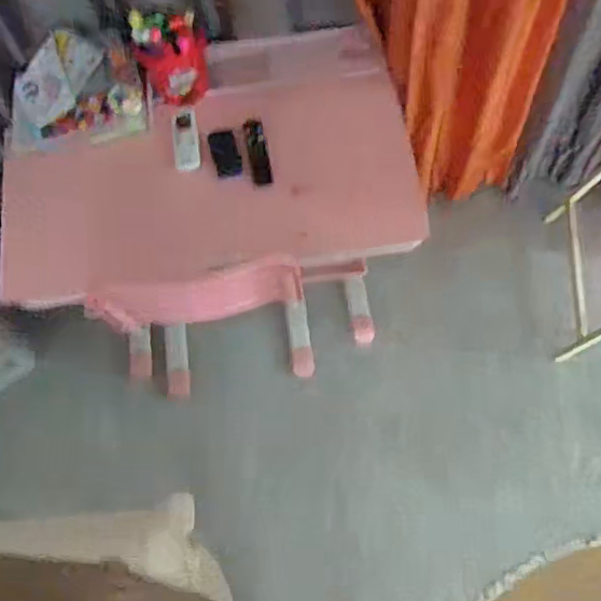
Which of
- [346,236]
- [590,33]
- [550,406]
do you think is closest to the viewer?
[346,236]

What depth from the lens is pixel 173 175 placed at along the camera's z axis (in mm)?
1238

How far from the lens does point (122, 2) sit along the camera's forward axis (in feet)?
4.102

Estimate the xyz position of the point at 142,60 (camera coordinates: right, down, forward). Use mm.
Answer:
(-302, -459, 1237)

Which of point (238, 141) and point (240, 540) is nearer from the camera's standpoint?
point (238, 141)

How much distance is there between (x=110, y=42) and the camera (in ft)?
4.114

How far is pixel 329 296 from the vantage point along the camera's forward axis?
1652 mm

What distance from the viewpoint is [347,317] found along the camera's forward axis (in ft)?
5.381

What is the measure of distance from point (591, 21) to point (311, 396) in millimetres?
1072

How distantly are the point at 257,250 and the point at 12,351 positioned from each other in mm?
814

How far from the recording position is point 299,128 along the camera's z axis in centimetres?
126.7

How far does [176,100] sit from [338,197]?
0.372 m

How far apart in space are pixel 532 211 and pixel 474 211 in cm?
16.6

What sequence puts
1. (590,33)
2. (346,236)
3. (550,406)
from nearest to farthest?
1. (346,236)
2. (590,33)
3. (550,406)

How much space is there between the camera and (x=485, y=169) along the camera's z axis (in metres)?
1.757

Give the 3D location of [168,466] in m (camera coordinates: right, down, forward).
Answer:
(-0.328, 0.415, 1.537)

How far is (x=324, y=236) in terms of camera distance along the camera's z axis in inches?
47.32

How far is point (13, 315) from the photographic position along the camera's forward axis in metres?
1.607

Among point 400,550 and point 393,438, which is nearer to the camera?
point 400,550

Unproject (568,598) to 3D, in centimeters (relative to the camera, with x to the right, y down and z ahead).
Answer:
(46.0, 51.1, 102.4)

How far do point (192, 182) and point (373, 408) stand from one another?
73.6cm

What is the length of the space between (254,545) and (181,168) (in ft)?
3.013

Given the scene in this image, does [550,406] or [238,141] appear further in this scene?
[550,406]
